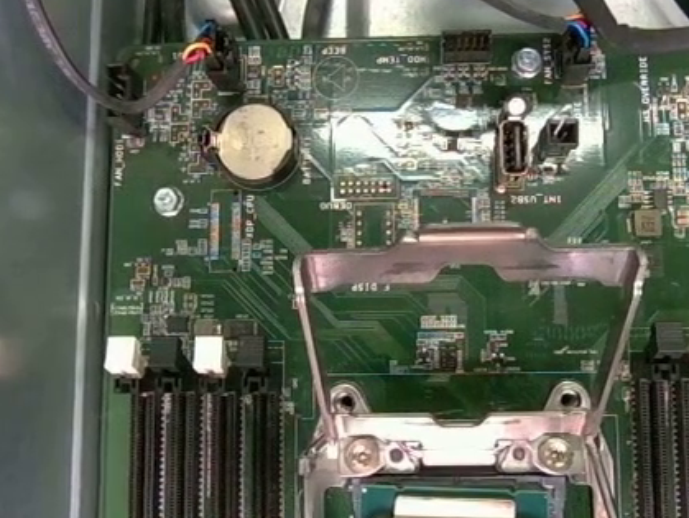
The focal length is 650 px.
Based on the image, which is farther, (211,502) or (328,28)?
(328,28)

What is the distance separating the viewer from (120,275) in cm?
17.5

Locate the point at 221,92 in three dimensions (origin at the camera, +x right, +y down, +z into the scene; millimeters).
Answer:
(-33, -44, 179)

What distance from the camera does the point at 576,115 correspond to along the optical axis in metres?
0.166

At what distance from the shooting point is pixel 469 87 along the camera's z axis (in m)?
0.171

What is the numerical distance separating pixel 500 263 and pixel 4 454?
11.7 cm

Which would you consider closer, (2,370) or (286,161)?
(2,370)

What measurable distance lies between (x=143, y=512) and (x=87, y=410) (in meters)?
0.029

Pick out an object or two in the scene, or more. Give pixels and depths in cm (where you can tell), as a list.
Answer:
- green motherboard (374, 161): 17.1 cm
- dull-metal windowed cpu cover (569, 259)

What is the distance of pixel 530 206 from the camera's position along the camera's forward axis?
164 millimetres

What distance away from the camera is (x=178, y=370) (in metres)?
0.154

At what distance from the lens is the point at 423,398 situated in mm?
161

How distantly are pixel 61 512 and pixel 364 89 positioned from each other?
0.128m

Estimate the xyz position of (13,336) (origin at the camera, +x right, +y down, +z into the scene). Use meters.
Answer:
(-0.069, 0.016, 0.142)

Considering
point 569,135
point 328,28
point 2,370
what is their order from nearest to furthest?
point 2,370 < point 569,135 < point 328,28

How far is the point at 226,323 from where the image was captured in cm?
17.0

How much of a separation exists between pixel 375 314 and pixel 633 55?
0.097 metres

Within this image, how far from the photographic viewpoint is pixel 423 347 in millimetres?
163
